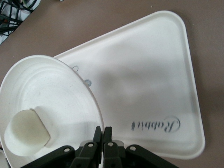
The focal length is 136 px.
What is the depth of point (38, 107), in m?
0.220
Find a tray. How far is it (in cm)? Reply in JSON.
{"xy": [147, 84], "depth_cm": 22.2}
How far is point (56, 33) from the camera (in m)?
0.320
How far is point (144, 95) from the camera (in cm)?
22.9
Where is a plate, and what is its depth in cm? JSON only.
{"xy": [66, 105], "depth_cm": 19.9}
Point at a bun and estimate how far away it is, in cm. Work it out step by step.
Position in the image: (27, 133)
Edge pixels: (13, 117), (36, 152)
Size in the image = √((36 - 13)² + (152 - 117)²) = 42 px
True size ≈ 6.1 cm
Distance = focal length × true size / size in the image = 136 × 6.1 / 42 = 19.8 cm
